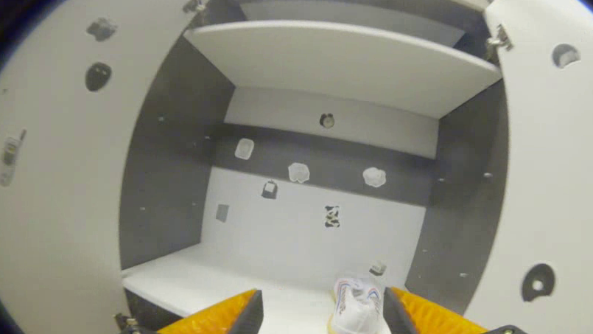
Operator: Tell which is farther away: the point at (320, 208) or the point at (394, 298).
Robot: The point at (320, 208)
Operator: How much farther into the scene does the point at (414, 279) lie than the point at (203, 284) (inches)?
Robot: 1.0 inches
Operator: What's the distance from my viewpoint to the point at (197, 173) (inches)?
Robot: 9.2 inches
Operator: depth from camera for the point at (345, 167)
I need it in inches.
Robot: 9.3 inches
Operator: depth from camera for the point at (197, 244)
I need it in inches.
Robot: 9.6 inches
